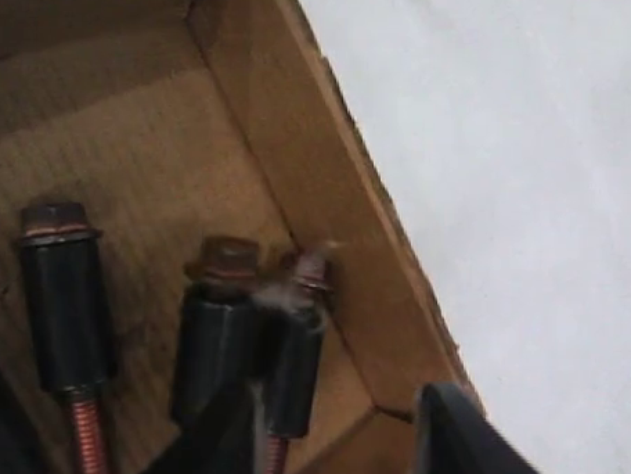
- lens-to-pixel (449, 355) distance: 18 centimetres
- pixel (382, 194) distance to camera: 17 centimetres
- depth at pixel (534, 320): 25 centimetres
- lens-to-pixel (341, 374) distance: 20 centimetres
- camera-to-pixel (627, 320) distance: 28 centimetres
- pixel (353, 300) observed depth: 19 centimetres
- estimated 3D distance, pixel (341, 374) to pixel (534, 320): 9 centimetres
